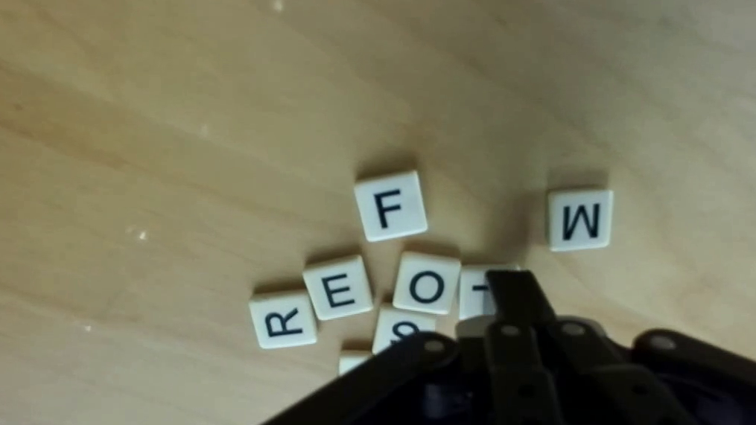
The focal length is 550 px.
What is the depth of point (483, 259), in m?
0.173
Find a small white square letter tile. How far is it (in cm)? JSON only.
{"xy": [581, 208], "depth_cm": 16.4}
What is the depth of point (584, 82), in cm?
15.2
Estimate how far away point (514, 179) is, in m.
0.163
